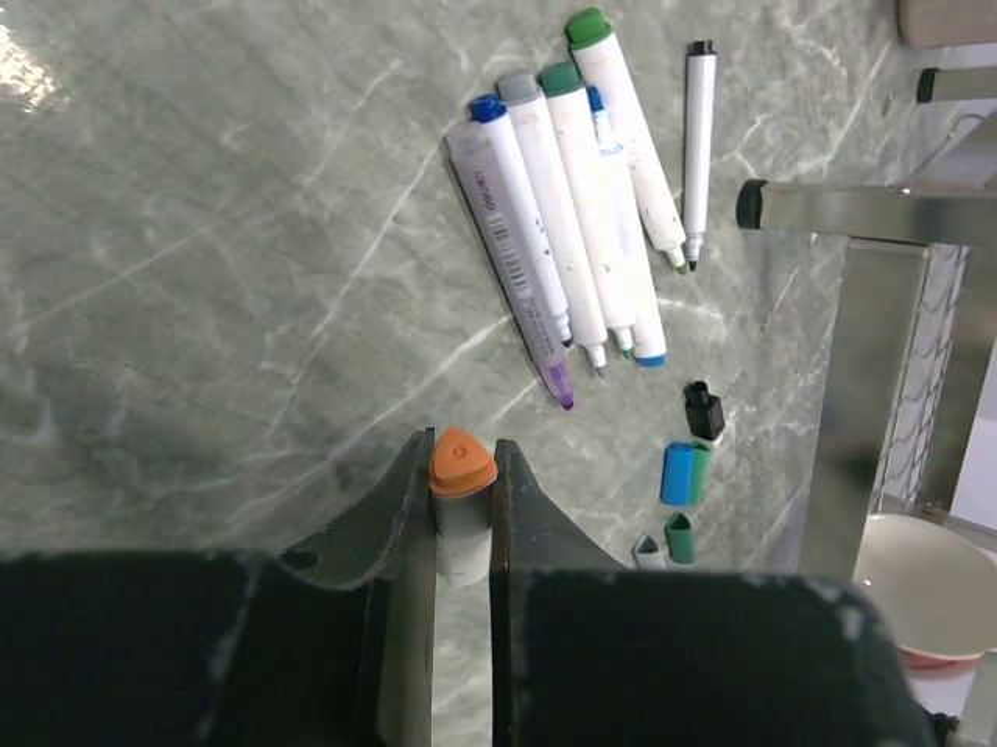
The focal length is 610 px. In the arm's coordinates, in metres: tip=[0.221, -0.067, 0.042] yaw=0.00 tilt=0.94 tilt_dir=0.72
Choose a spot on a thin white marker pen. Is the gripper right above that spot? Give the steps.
Thin white marker pen: pixel (521, 92)
Where the gripper would land: (387, 411)
Gap right in the image ≈ 0.041 m
Gap up in the image ≈ 0.085 m
Image right, in the arm's axes = (cos(yaw), sin(yaw)) = (cos(0.00), sin(0.00)) = (1.000, 0.000)
Image up, in the arm's axes = (-sin(yaw), cos(yaw)) = (0.000, 1.000)
Move = gap right × image right + gap up × image up = 0.041 × (1.000, 0.000) + 0.085 × (0.000, 1.000) = (0.041, 0.085) m
Goal = tip + move = (0.221, -0.067) + (0.041, 0.085) = (0.262, 0.018) m
Distance to move = √(0.041² + 0.085²) = 0.094 m
Lined up (within 0.02 m)? 0.094 ≥ 0.02, so no
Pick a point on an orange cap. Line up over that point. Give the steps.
Orange cap: pixel (461, 466)
Where the gripper would land: (387, 411)
Gap right in the image ≈ -0.019 m (measured parallel to the ground, though from here the point appears right of the landing spot)
Gap up in the image ≈ 0.008 m (measured parallel to the ground, though from here the point appears below the landing spot)
Image right, in the arm's axes = (cos(yaw), sin(yaw)) = (cos(0.00), sin(0.00)) = (1.000, 0.000)
Image up, in the arm's axes = (-sin(yaw), cos(yaw)) = (0.000, 1.000)
Move = gap right × image right + gap up × image up = -0.019 × (1.000, 0.000) + 0.008 × (0.000, 1.000) = (-0.019, 0.008) m
Goal = tip + move = (0.221, -0.067) + (-0.019, 0.008) = (0.202, -0.059) m
Distance to move = √((-0.019)² + 0.008²) = 0.021 m
Lined up before moving (within 0.02 m)? 0.021 ≥ 0.02, so no
